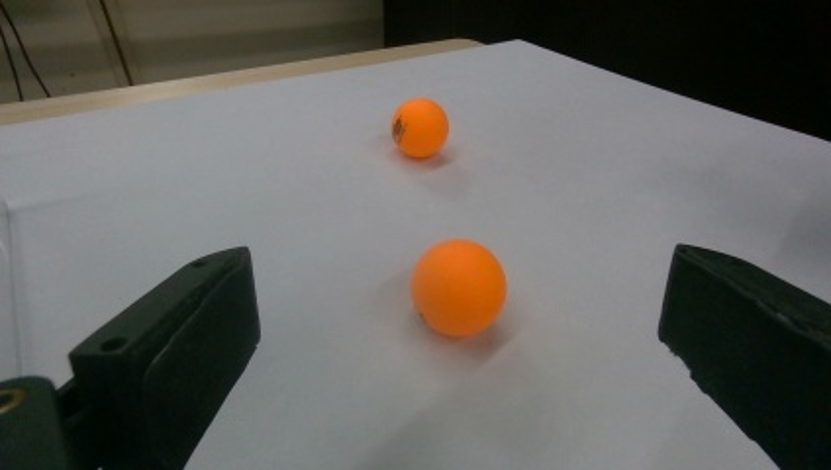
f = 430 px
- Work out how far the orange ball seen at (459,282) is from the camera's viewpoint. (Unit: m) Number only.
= 0.163
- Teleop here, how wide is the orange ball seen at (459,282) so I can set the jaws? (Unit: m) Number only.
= 0.037
